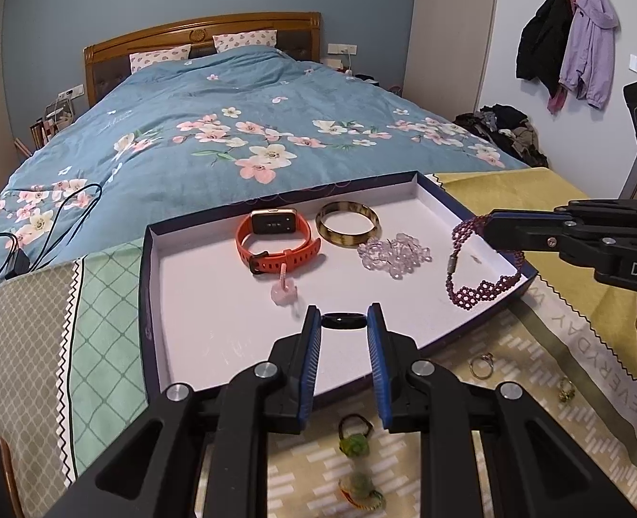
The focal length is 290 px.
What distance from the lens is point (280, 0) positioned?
1.512m

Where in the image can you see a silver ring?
(482, 364)

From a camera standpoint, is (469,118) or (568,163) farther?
(469,118)

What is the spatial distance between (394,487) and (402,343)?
10.4 centimetres

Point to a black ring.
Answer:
[344, 321]

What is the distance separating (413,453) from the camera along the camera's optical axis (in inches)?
5.43

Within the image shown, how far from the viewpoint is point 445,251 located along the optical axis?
0.266 m

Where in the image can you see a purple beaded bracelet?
(475, 284)

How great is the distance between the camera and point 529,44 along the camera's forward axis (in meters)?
0.966

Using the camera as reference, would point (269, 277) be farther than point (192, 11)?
No

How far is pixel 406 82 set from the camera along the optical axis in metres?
2.254

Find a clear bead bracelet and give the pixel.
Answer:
(395,255)

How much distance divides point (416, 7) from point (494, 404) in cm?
287.2

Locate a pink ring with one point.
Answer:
(285, 292)

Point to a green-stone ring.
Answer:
(565, 391)

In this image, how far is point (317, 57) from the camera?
1847 millimetres

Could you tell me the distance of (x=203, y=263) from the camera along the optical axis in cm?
24.4

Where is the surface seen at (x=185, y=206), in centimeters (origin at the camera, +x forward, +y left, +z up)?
(41.8, 20.9, 7.8)

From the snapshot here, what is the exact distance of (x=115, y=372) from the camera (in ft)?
0.531

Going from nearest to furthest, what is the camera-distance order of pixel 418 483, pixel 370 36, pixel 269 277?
1. pixel 418 483
2. pixel 269 277
3. pixel 370 36

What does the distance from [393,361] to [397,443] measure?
0.099 m

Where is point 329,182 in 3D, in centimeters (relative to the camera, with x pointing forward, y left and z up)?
(49.3, -1.8, 13.1)

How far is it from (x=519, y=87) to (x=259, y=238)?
191.9 centimetres
